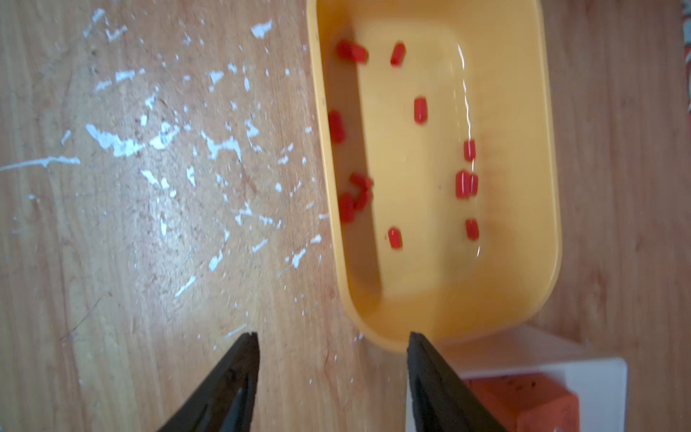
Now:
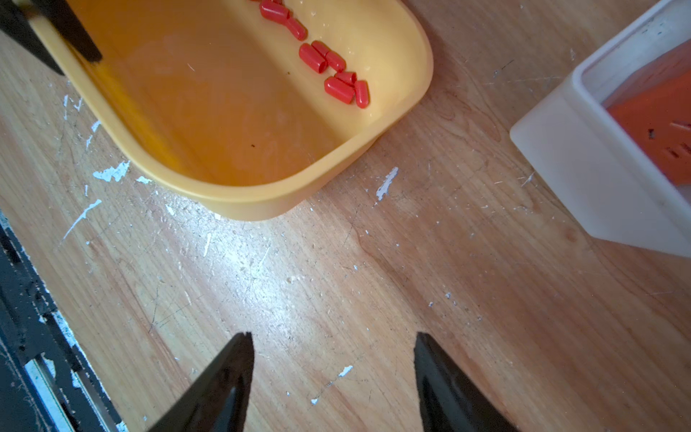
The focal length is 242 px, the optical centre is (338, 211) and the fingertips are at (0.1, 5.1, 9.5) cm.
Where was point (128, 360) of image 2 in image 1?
[12, 357]
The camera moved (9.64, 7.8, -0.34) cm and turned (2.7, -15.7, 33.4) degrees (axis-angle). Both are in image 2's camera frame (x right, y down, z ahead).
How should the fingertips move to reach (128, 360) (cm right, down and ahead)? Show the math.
In image 1: (12, 357)
Lens distortion: small
Corrected for the turn = (12, 357) rotated by (-2.7, 15.7, -33.4) degrees = (242, 452)
Disparity in x = 242 - 128 = 114 px
Pixels from centre = 242 - 338 = -96 px
Depth = (focal length · move right - pixels from centre · move ahead) / disparity = (242 · 9.64 - (-96) · (-0.34)) / 114 = (2332.88 - 32.64) / 114 = 2300.24 / 114 = 20.2 cm
Right of the camera ≈ -17.6 cm
Down from the camera ≈ 11.7 cm
Offset = (right, down, depth) - fingertips = (-17.6, 11.7, 20.2) - (0.1, 5.1, 9.5) = (-17.7, 6.6, 10.7) cm
Is that point where the fingertips would close? no
